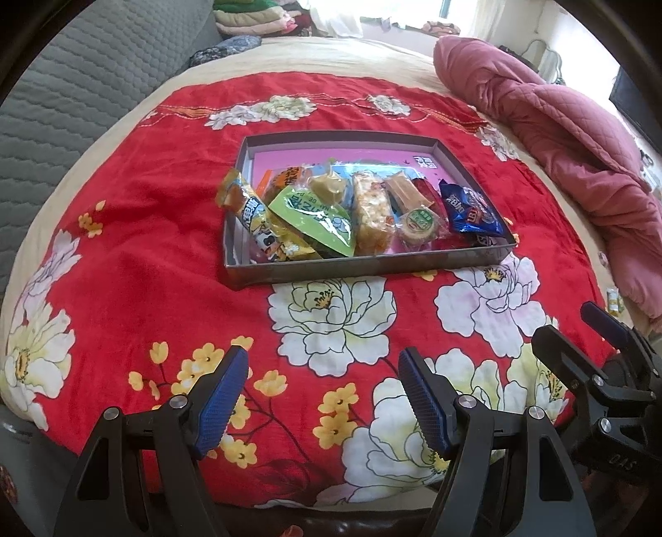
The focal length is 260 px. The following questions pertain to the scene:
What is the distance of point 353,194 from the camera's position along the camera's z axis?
22.1cm

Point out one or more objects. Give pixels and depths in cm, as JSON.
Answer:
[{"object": "round cake", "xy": [420, 222], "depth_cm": 23.0}, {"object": "green pack", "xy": [315, 219], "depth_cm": 21.0}, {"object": "long rice bar", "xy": [372, 215], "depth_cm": 20.3}, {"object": "blue pack", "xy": [469, 210], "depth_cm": 22.0}, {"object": "yellow pack", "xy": [253, 215], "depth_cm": 19.9}, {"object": "red floral blanket", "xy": [137, 264], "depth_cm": 19.7}]

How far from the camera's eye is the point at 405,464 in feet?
0.478

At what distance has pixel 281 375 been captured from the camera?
0.175m

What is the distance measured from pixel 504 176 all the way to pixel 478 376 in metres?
0.391

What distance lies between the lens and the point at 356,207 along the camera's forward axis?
8.37 inches

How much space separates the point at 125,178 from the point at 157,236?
0.142m

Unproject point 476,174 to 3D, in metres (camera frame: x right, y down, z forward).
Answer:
(0.239, -0.174, 0.328)

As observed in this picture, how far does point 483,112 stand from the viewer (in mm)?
557

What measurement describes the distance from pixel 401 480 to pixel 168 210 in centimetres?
35.6

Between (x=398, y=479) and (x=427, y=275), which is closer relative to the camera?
(x=398, y=479)

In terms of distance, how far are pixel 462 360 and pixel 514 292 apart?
114 millimetres

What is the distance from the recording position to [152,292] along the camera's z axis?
0.188 m

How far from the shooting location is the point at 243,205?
0.199m

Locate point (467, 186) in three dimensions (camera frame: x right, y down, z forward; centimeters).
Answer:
(19.6, -13.5, 29.8)

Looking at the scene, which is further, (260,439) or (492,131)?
(492,131)

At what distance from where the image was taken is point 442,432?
0.063m

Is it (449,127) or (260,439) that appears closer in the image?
(260,439)
